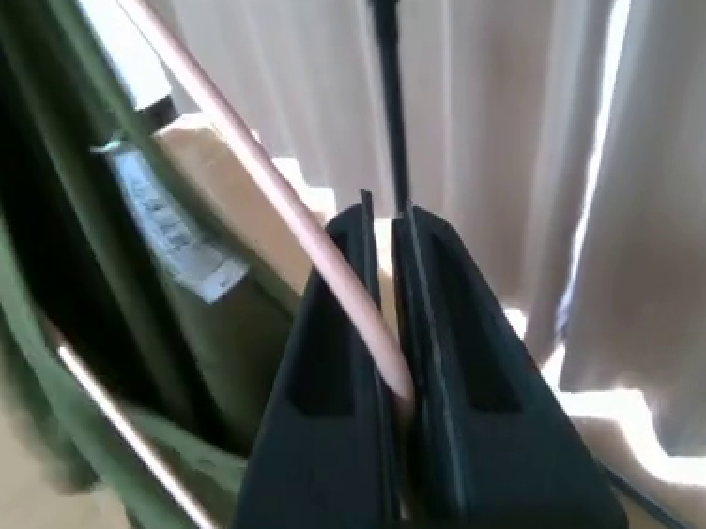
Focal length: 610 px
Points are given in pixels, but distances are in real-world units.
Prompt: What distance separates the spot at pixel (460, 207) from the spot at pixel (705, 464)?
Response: 21.6 inches

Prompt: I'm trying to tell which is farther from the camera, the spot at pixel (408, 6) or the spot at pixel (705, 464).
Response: the spot at pixel (705, 464)

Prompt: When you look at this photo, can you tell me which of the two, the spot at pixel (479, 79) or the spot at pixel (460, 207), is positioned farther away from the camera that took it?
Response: the spot at pixel (460, 207)

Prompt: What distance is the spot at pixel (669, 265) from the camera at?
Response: 30.0 inches

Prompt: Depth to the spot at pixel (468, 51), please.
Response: 29.4 inches

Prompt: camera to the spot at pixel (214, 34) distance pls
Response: 45.7 inches

